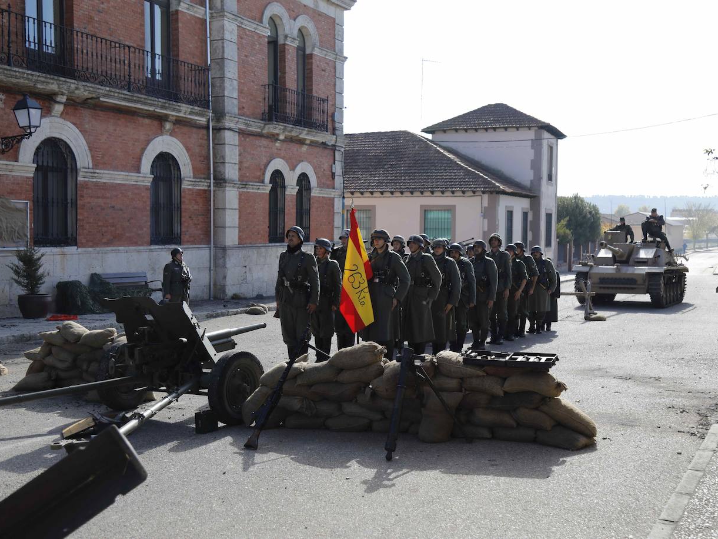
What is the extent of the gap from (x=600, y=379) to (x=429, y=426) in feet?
13.1

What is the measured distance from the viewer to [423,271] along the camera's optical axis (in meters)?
11.0

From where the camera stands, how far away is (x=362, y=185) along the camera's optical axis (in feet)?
116

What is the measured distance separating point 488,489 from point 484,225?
28572mm

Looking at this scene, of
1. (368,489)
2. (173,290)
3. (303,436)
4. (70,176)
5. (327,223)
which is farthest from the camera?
(327,223)

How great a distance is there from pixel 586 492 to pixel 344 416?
2.47 metres

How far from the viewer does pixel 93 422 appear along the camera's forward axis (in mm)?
6563

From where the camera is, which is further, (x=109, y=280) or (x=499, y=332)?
(x=109, y=280)

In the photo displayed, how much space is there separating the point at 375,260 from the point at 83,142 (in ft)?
29.4

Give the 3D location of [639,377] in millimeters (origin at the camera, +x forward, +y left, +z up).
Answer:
(10079, -3684, -1417)

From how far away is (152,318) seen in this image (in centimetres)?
743

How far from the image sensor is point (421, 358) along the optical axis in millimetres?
7054

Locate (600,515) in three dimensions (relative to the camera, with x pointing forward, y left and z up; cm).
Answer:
(503, -158, -161)

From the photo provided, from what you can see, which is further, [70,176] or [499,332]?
[70,176]

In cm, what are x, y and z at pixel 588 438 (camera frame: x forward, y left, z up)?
(674, -201, -148)

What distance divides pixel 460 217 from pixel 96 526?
98.7 ft

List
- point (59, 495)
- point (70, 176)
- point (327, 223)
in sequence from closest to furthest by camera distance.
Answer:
point (59, 495) → point (70, 176) → point (327, 223)

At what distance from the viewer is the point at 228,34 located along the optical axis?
20.5m

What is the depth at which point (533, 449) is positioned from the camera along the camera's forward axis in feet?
21.9

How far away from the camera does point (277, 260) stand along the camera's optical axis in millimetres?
22779

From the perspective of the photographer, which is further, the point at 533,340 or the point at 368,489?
the point at 533,340

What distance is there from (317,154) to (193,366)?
59.2ft

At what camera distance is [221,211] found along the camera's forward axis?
68.0ft
